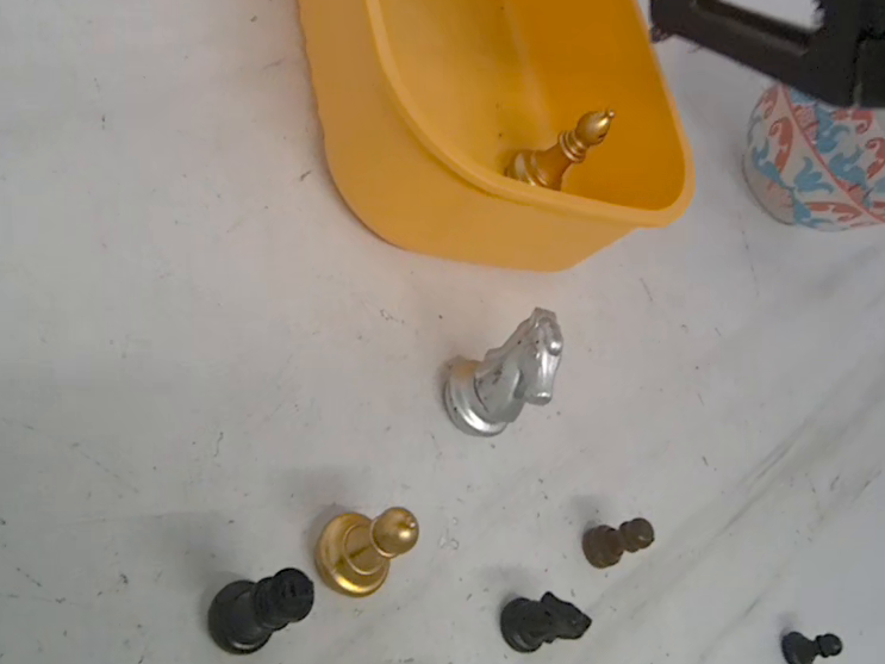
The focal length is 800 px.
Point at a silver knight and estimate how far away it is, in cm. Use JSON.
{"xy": [504, 371], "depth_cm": 29.3}
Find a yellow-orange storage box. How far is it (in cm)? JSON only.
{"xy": [438, 217], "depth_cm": 29.9}
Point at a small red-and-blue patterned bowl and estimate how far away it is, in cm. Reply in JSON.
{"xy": [821, 168], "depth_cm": 45.5}
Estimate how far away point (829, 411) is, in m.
0.461
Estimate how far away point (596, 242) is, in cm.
33.3
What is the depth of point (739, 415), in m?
0.410
